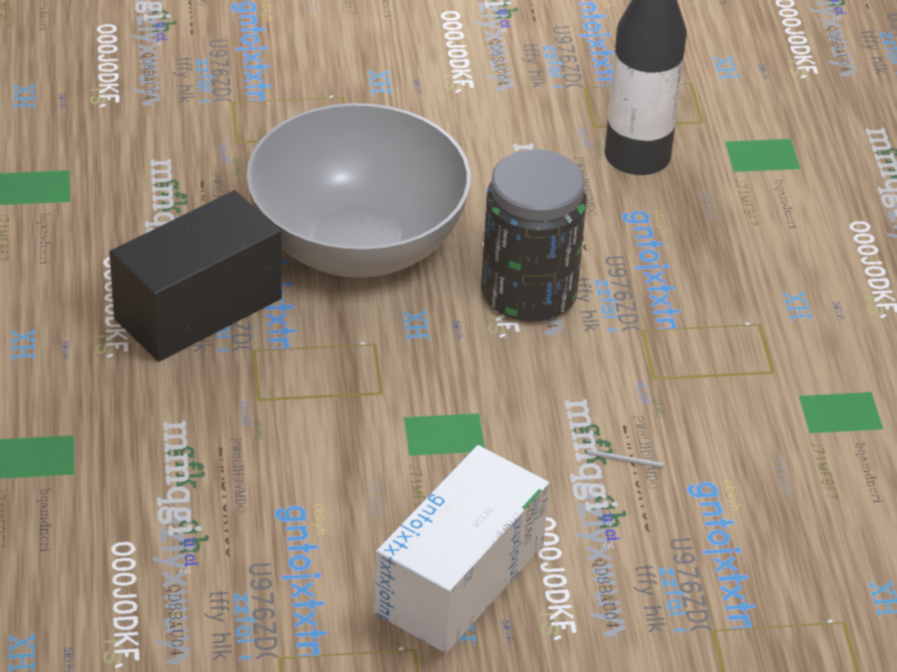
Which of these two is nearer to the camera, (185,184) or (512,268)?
(512,268)

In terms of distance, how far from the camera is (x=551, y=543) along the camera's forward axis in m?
2.013

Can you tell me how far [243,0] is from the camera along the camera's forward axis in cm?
249.0

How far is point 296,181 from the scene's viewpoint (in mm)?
2269

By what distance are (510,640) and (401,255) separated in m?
0.370

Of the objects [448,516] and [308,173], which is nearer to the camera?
[448,516]

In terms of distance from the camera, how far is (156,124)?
235.4 cm

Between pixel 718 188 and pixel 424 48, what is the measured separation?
321 millimetres

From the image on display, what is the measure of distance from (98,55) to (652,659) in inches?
33.03

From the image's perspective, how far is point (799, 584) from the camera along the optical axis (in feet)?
6.539

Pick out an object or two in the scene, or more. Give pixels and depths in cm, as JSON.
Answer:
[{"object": "bowl", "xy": [359, 187], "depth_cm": 228.8}]

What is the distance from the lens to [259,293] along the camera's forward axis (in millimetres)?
2172

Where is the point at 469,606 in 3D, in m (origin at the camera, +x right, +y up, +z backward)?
(0.016, -0.199, -1.932)

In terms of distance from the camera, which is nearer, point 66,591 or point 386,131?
point 66,591

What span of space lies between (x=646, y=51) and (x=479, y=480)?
1.531 feet

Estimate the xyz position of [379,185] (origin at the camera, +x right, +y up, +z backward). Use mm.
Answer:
(-60, 130, -2287)

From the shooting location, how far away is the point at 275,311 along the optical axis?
7.171 ft

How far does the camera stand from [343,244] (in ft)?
7.357
